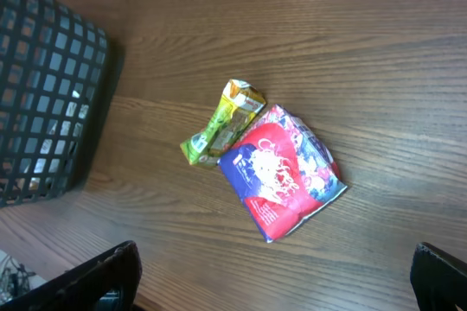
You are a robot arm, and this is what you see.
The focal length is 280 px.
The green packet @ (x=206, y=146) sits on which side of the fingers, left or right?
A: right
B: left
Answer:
B
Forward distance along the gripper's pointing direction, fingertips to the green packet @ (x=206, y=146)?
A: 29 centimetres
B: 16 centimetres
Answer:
A
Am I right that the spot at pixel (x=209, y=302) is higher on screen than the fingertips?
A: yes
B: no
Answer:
B
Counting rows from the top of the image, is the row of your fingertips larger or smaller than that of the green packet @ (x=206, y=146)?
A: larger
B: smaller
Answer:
A
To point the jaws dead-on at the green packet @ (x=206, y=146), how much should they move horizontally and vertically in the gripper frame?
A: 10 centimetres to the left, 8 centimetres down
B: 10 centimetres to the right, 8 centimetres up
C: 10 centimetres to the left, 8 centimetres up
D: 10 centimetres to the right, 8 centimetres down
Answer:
A
